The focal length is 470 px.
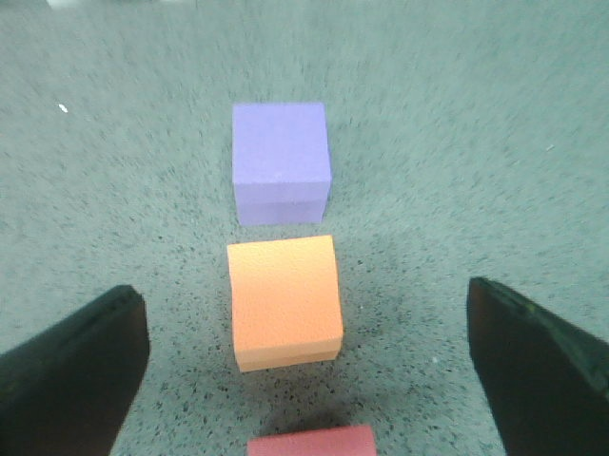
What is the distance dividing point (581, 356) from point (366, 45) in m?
0.392

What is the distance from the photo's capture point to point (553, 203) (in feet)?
1.176

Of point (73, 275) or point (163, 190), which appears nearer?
point (73, 275)

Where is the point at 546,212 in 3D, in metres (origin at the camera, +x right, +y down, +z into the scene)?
(0.182, 0.004, 0.355)

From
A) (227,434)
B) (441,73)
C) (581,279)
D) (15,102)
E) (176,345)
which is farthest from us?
(441,73)

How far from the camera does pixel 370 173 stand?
0.363 meters

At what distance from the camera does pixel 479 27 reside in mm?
446

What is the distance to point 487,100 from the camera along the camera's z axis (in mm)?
405

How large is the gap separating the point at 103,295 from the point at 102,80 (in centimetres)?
34.3

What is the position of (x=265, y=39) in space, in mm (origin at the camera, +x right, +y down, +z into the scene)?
(-35, -151, 422)

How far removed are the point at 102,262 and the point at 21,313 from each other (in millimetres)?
56

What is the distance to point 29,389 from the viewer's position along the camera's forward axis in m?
0.069

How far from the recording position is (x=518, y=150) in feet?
1.249

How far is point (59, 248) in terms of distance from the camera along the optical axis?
31.9cm

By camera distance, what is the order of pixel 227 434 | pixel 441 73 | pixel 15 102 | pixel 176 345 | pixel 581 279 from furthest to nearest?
pixel 441 73
pixel 15 102
pixel 581 279
pixel 176 345
pixel 227 434

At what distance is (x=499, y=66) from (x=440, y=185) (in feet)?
0.475

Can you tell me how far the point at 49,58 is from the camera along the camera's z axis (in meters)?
0.398

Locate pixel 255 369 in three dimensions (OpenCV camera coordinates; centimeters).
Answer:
(-2.9, 9.5, 27.4)

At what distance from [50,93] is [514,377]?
40.0 centimetres

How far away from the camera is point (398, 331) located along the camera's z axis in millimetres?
306

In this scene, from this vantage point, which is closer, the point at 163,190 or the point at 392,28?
the point at 163,190

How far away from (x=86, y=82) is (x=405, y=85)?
26.9 cm
